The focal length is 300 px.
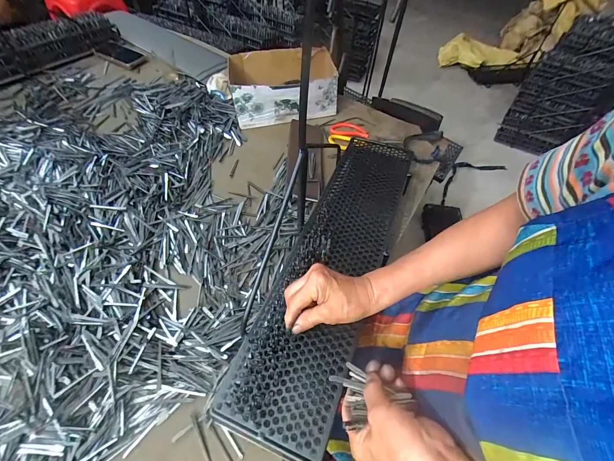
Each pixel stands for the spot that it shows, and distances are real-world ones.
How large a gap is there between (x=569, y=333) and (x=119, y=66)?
4.192 feet

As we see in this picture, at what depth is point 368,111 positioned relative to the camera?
2.806ft

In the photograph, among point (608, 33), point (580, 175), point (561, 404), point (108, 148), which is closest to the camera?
point (561, 404)

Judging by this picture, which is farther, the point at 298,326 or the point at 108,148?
the point at 108,148

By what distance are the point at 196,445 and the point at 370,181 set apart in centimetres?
52.7

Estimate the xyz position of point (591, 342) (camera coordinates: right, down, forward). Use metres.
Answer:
(0.175, 0.069, 0.184)

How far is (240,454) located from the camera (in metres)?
0.38

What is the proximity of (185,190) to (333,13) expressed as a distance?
18.02 inches

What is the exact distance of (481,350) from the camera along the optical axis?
0.27m

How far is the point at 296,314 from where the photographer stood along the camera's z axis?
370mm

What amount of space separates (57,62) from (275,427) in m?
1.30

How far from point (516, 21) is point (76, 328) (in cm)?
248.2

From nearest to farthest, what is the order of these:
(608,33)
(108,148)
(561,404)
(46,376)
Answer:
(561,404) < (46,376) < (108,148) < (608,33)

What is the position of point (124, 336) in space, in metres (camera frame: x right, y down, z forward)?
(-0.280, 0.162, 0.456)

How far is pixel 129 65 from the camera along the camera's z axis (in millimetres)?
994

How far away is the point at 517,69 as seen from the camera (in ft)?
6.28

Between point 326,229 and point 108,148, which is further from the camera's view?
point 108,148

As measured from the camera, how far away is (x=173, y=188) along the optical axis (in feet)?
2.16

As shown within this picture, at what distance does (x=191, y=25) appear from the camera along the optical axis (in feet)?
4.45

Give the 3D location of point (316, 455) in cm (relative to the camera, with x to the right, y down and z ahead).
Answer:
(1.1, 25.3, 33.6)

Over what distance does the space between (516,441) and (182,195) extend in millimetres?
655

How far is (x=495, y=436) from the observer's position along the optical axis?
22.8cm

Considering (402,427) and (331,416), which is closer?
(402,427)
